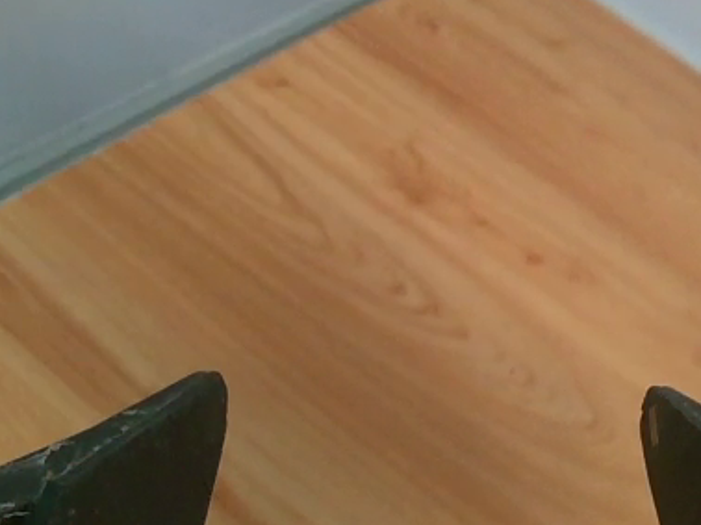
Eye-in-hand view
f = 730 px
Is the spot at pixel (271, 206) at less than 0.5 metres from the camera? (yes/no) yes
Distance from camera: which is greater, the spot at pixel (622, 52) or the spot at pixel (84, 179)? the spot at pixel (622, 52)
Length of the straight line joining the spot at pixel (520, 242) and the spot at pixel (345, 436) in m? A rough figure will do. 0.14 metres
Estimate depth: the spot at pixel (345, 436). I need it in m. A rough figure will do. 0.28 metres
